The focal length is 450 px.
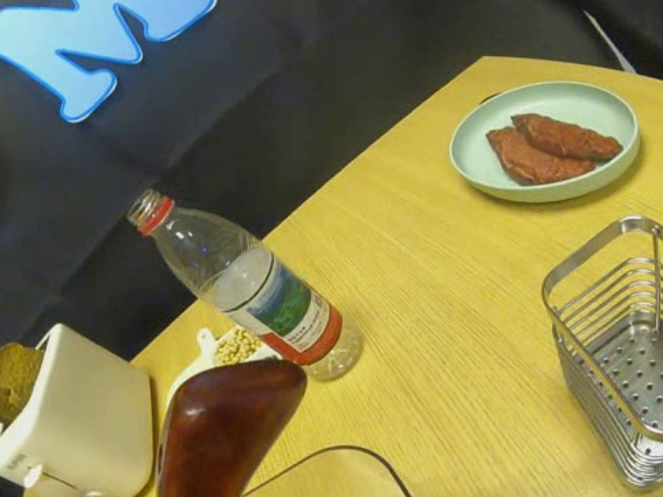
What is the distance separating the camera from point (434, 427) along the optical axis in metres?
0.274

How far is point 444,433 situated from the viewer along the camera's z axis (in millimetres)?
266

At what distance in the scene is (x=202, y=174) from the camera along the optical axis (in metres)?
0.684

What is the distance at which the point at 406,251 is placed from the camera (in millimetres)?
437

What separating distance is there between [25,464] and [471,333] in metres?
0.426

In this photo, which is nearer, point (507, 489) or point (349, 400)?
point (507, 489)

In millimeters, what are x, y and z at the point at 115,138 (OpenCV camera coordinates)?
(-321, -213, 624)

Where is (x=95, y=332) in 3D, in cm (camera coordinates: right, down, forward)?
(-43.6, 16.8, 72.0)

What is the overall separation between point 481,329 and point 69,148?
25.35 inches

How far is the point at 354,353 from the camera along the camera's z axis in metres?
0.355

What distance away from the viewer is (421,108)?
2.113 feet

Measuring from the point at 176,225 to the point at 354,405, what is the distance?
206mm

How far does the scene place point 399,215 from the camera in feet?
1.601

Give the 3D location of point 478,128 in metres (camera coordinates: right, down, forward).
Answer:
(0.176, -0.161, 0.470)

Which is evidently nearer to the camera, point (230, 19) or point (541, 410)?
point (541, 410)

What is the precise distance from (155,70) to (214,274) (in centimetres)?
50.3

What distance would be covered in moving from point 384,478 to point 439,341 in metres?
0.124

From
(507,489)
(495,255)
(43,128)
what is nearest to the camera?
(507,489)

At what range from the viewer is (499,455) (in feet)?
0.758

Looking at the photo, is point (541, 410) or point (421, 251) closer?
point (541, 410)

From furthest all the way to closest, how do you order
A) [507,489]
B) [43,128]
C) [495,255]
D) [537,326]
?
[43,128]
[495,255]
[537,326]
[507,489]

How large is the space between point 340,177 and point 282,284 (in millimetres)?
377

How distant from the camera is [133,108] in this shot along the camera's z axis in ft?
2.026
